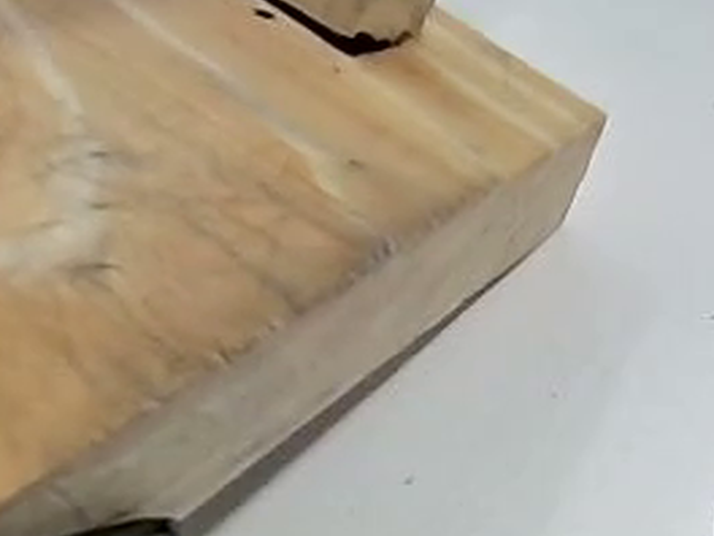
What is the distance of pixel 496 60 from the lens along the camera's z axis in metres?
0.177

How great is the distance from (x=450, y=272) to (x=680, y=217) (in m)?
0.067

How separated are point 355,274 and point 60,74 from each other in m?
0.057

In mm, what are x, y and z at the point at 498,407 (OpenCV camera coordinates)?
(25, 25, 144)

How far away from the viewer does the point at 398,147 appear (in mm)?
145

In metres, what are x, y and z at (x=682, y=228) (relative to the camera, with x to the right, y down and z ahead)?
(0.071, -0.009, 0.177)

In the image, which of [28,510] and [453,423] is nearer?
[28,510]

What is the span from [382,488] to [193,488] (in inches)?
1.39

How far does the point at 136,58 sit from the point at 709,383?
114 millimetres

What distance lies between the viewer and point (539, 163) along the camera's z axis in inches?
6.03

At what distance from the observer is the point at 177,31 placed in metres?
0.159

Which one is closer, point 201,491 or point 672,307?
point 201,491

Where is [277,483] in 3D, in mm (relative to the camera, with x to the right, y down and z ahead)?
(-13, 35, 133)

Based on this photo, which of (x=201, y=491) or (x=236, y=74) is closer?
(x=201, y=491)

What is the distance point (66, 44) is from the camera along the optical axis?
0.486ft

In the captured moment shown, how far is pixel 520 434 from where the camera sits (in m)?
0.140

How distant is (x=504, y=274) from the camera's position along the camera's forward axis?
0.168 m

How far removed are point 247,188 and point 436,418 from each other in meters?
0.050

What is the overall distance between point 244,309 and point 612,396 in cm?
7.4

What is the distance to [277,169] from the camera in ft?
0.434

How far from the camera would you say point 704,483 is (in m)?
0.133
